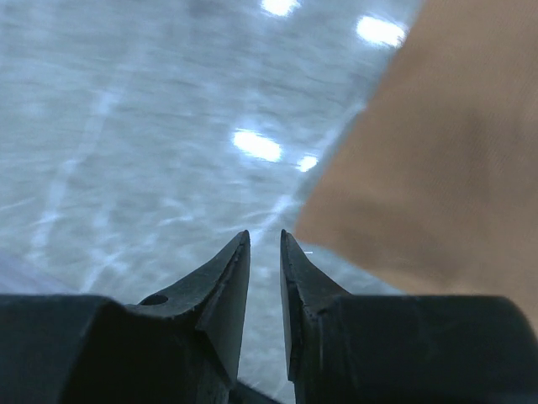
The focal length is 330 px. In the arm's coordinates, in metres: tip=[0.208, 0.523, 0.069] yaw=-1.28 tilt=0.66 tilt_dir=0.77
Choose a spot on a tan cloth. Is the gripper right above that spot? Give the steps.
Tan cloth: at (424, 198)
Going straight down, the gripper lands at: (297, 206)
Offset right in the image: about 0.068 m
Offset up in the image: about 0.011 m
Image right, in the arm's axes = (cos(yaw), sin(yaw)) = (cos(-1.28), sin(-1.28)) = (0.287, -0.958)
Image up, in the arm's axes = (-sin(yaw), cos(yaw)) = (0.958, 0.287)
Move = offset right * image right + offset up * image up = 0.068 * (0.287, -0.958) + 0.011 * (0.958, 0.287) = (0.030, -0.062) m
Goal = tip + move = (0.208, 0.523) + (0.030, -0.062) = (0.238, 0.461) m
Length of the move = sqrt(0.030^2 + (-0.062)^2) = 0.069 m
Lined up (within 0.02 m)? 0.069 >= 0.02, so no
